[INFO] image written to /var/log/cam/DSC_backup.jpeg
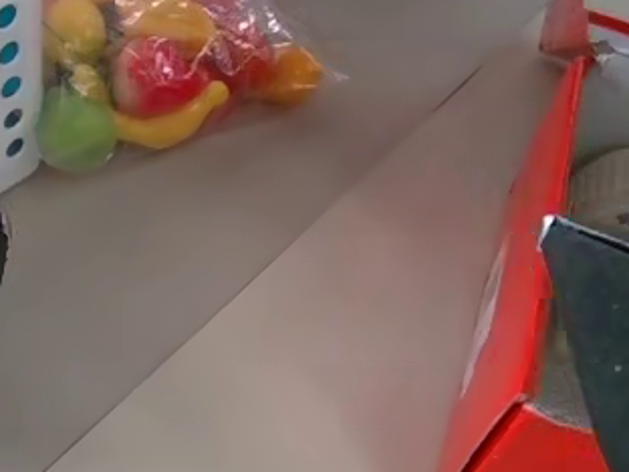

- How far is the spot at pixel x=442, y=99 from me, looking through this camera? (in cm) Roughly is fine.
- Measured from the camera, the spot at pixel x=442, y=99 is 36 centimetres away.
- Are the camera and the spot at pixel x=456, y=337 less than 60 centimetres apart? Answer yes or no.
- yes
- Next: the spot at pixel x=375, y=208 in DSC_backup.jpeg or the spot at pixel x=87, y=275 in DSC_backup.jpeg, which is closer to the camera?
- Weighing the spot at pixel x=375, y=208 in DSC_backup.jpeg against the spot at pixel x=87, y=275 in DSC_backup.jpeg for camera distance, the nearer is the spot at pixel x=87, y=275 in DSC_backup.jpeg.
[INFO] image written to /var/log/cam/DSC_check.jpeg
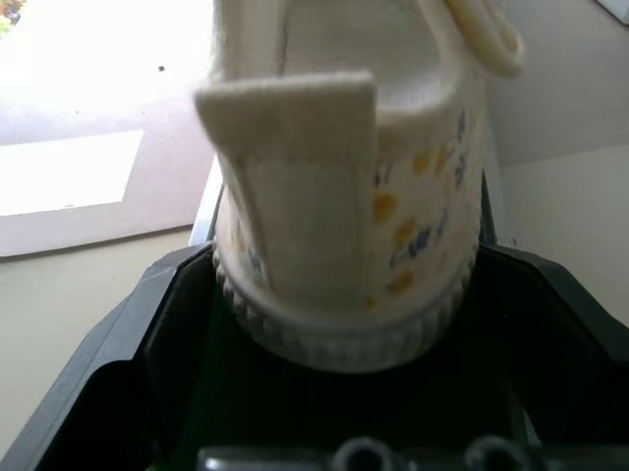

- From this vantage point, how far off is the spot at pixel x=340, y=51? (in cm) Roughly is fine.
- The spot at pixel x=340, y=51 appears at a camera distance of 7 centimetres.
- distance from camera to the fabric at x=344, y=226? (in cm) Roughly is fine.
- The z-distance from the camera to the fabric at x=344, y=226 is 6 centimetres.
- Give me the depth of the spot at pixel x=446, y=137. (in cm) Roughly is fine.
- As far as I can tell, the spot at pixel x=446, y=137 is 6 centimetres from the camera.
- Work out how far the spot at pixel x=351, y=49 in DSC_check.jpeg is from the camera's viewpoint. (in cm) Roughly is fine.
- The distance from the camera to the spot at pixel x=351, y=49 in DSC_check.jpeg is 7 centimetres.
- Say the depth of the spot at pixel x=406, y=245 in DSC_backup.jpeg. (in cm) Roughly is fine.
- The depth of the spot at pixel x=406, y=245 in DSC_backup.jpeg is 30 centimetres.
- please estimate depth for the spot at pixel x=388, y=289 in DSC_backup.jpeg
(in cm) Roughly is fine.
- Measured from the camera, the spot at pixel x=388, y=289 in DSC_backup.jpeg is 29 centimetres away.
